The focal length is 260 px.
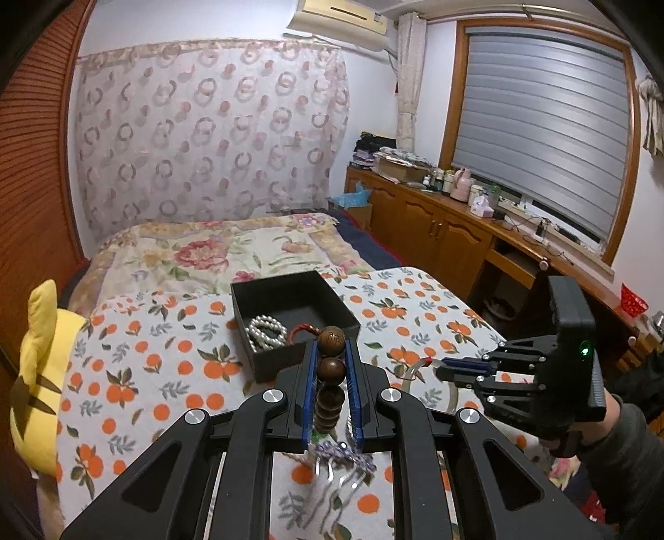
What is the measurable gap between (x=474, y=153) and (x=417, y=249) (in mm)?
935

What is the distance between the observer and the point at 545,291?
60.2 cm

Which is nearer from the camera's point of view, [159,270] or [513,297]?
[159,270]

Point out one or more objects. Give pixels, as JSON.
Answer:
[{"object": "red cord bracelet", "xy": [305, 327]}]

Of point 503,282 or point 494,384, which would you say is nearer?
point 494,384

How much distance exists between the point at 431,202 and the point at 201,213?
5.773 feet

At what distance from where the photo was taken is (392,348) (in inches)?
13.58

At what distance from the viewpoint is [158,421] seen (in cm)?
19.4

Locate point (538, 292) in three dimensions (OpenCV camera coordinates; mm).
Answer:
(677, 32, 635)

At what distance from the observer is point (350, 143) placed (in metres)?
2.134

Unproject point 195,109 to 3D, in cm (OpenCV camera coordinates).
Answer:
(-101.2, -128.8, 137.5)

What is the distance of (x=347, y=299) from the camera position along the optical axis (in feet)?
1.401

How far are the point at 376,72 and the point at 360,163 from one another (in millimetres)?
989

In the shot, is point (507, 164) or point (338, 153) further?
point (338, 153)

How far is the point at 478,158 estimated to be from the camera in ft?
5.107

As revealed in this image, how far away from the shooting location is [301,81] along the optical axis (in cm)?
159.5

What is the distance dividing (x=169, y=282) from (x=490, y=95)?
2329 millimetres

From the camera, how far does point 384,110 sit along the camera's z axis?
2044 millimetres
